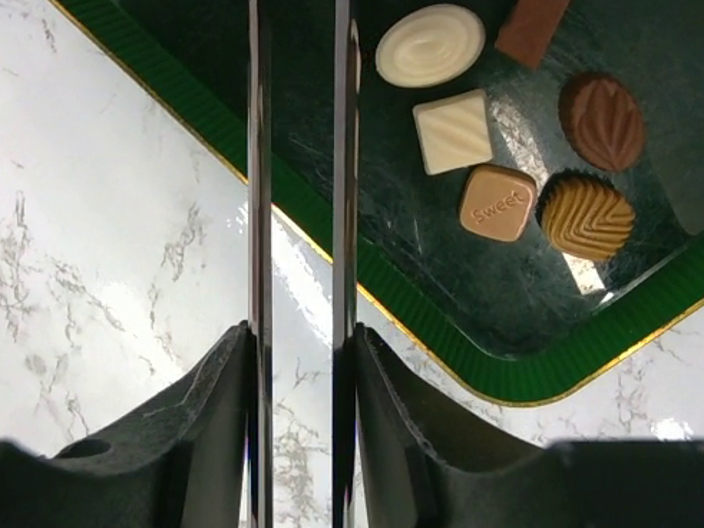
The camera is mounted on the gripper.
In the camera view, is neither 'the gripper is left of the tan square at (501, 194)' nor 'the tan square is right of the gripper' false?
yes
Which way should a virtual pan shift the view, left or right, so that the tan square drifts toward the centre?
right
